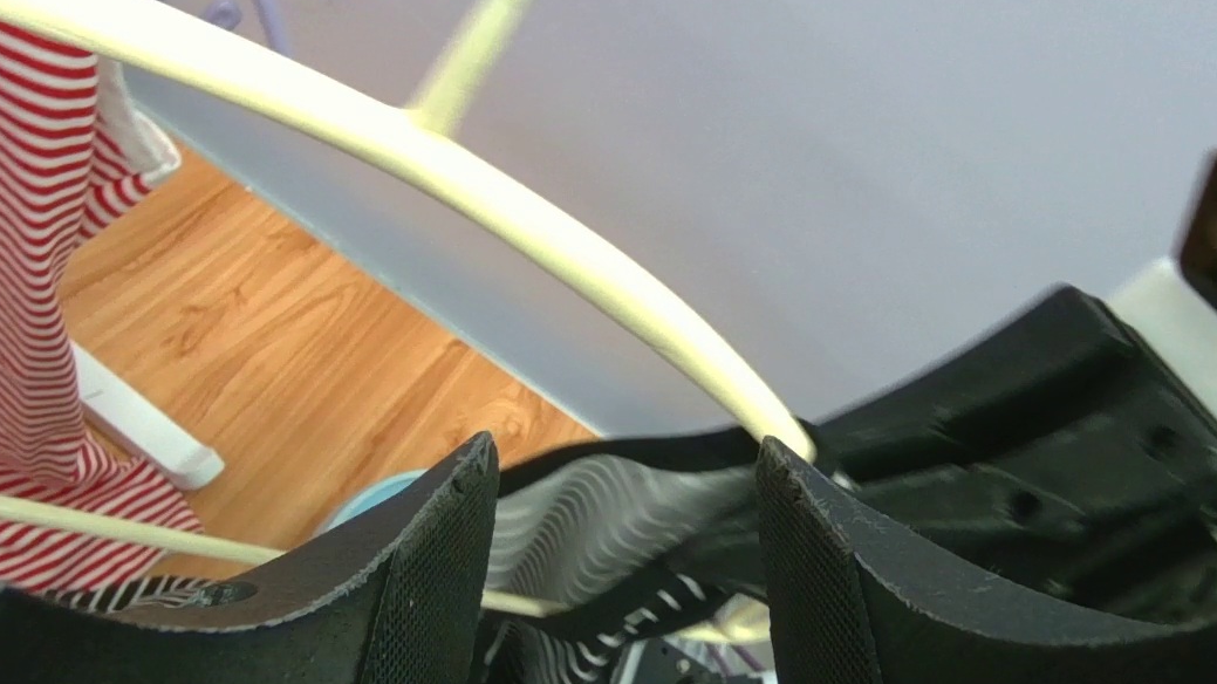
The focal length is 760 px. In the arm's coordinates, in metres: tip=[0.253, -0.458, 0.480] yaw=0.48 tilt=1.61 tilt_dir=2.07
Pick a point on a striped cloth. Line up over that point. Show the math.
Striped cloth: pixel (608, 518)
Going straight down, the gripper lands: below the picture
Gap right in the picture ≈ 0.022 m
Gap up in the picture ≈ 0.017 m
Picture right, in the arm's axes = (cos(yaw), sin(yaw)) = (cos(0.48), sin(0.48)) = (0.887, 0.462)
Picture up, in the arm's axes = (-sin(yaw), cos(yaw)) = (-0.462, 0.887)
Move = gap right × picture right + gap up × picture up = 0.022 × (0.887, 0.462) + 0.017 × (-0.462, 0.887) = (0.012, 0.025) m
Target = tip + move = (0.253, -0.458) + (0.012, 0.025) = (0.265, -0.433) m
Length of the move = √(0.012² + 0.025²) = 0.028 m
Already lined up (within 0.02 m)? 0.028 ≥ 0.02, so no
